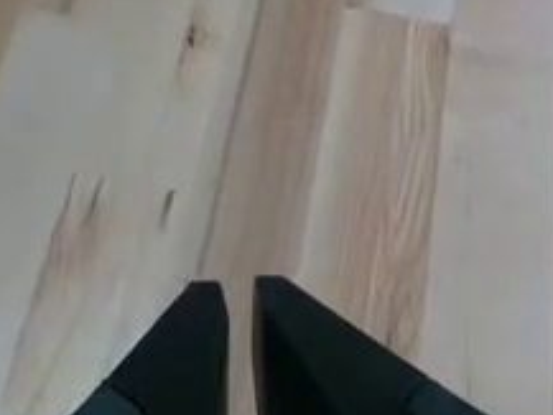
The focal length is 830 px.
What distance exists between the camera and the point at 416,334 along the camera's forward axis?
0.287 meters

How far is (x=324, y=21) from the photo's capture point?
0.342m

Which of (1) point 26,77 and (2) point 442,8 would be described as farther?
(2) point 442,8

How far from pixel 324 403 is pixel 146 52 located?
27.2cm

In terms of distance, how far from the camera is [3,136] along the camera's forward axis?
306 mm

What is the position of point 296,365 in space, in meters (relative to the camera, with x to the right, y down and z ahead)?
(0.002, 0.015, 0.083)

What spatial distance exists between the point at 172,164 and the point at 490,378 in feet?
0.432

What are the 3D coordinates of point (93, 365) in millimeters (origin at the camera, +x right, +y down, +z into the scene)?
(-62, 53, 272)

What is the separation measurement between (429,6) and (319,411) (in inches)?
11.72

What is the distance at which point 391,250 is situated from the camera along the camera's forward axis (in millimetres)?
300

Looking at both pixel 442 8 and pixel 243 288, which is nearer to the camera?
pixel 243 288

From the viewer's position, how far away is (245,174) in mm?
308

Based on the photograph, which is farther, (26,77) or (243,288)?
(26,77)

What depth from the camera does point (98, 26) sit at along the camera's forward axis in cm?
33.2

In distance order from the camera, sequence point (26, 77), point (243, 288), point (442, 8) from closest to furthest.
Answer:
point (243, 288) < point (26, 77) < point (442, 8)

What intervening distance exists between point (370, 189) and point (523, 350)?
74 mm

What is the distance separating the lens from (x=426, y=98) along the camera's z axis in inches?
12.96

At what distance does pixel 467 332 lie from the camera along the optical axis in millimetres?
289

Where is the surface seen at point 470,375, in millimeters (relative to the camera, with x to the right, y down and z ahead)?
(62, 54, 283)

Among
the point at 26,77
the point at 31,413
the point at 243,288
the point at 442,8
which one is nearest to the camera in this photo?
the point at 31,413

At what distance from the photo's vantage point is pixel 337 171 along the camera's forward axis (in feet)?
1.022

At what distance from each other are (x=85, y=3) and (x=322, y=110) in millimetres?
109

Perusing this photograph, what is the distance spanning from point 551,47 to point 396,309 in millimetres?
133
